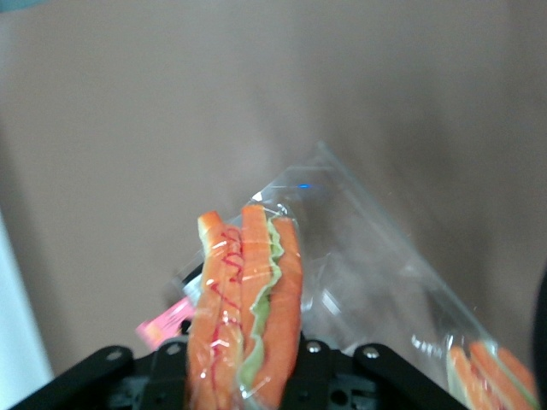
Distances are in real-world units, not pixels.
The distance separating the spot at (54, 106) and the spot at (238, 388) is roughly forty-seven centimetres.
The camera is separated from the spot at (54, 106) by forty-two centimetres.
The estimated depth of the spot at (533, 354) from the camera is thirty-seven centimetres.
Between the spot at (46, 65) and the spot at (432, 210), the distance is fifty-one centimetres.
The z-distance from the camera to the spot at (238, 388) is nine centimetres.
